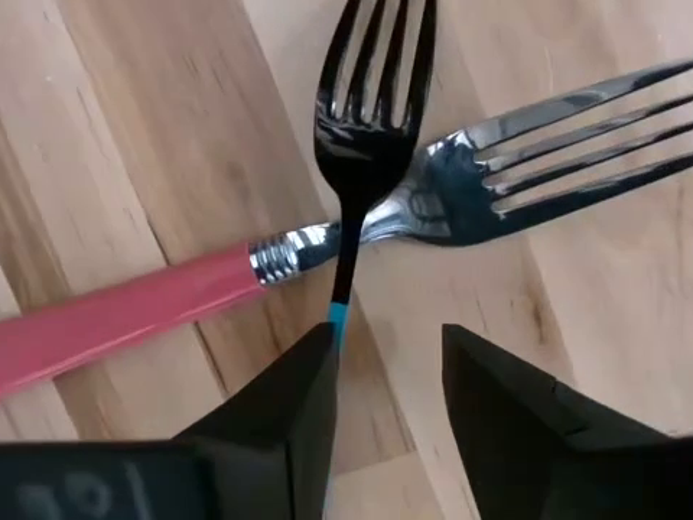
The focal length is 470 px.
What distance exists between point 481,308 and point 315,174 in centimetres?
5.3

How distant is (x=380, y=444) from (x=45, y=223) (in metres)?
0.10

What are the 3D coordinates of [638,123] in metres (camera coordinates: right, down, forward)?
(0.067, -0.031, 0.106)

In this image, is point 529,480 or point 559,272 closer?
point 529,480

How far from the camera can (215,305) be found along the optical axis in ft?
0.37

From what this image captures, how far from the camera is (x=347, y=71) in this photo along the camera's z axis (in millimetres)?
110

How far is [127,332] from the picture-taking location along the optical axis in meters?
0.12

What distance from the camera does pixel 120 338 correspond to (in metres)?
0.12

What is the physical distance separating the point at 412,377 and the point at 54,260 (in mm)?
99

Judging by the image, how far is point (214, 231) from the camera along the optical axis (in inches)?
4.66

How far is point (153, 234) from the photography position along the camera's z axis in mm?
120

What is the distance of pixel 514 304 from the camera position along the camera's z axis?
114 mm

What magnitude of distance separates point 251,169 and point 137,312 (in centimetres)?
4.5

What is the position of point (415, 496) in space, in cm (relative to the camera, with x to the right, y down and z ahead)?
(1.8, 6.3, 12.3)

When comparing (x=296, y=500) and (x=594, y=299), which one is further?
(x=594, y=299)

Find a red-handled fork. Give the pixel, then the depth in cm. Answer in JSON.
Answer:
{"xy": [98, 325], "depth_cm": 11.7}

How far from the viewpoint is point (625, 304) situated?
0.11 m

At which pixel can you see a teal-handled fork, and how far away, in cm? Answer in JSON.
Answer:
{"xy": [367, 156], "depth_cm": 11.0}

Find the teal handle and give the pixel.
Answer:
(340,321)
